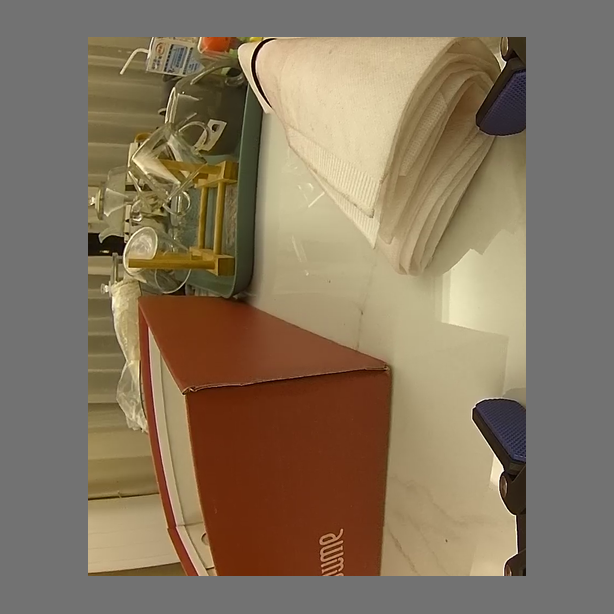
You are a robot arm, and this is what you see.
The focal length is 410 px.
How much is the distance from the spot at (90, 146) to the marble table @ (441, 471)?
2.595 m
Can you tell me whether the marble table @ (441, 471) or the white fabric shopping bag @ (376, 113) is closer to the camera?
the white fabric shopping bag
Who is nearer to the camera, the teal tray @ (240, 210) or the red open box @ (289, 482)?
the red open box
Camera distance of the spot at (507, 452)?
0.090 m
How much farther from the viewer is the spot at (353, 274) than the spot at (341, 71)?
0.091 m
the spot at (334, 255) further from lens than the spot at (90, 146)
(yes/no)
no
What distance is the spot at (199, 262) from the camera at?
0.399 m
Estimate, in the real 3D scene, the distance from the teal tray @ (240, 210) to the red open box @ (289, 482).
0.244 m
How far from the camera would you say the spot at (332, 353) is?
0.218 m
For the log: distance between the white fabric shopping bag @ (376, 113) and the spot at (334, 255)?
0.129 m
